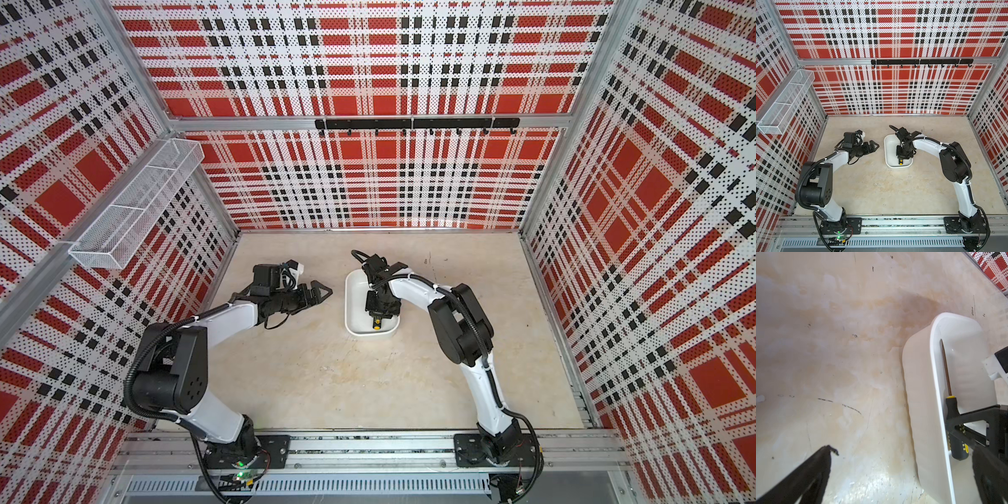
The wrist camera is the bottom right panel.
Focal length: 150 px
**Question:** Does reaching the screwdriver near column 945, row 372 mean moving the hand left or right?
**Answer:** Right

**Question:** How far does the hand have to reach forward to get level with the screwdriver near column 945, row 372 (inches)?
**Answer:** Roughly 7.5 in

